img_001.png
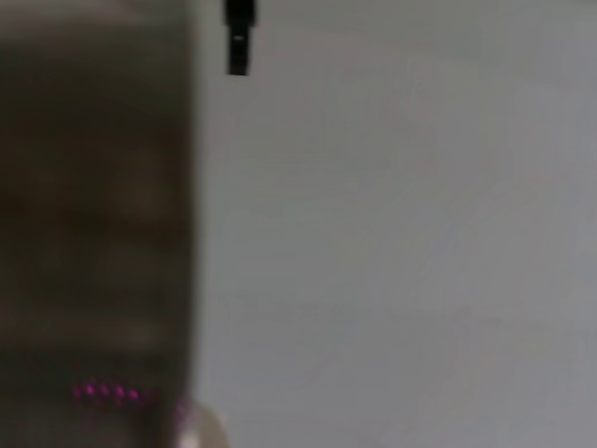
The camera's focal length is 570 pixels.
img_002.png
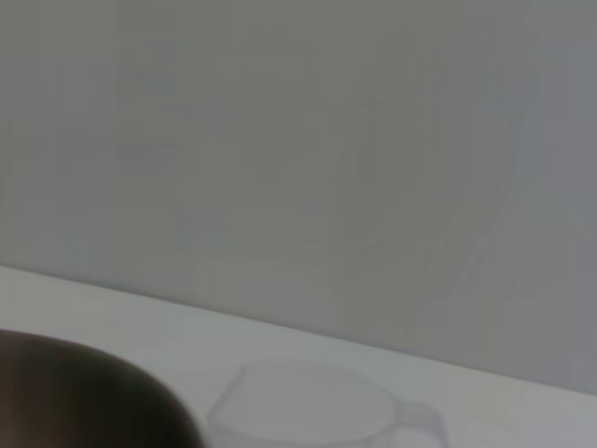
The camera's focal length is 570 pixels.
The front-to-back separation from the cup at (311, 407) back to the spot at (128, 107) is 13.1 cm.
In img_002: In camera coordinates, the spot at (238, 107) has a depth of 49.1 cm.
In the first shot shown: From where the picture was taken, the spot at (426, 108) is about 34.0 cm away.
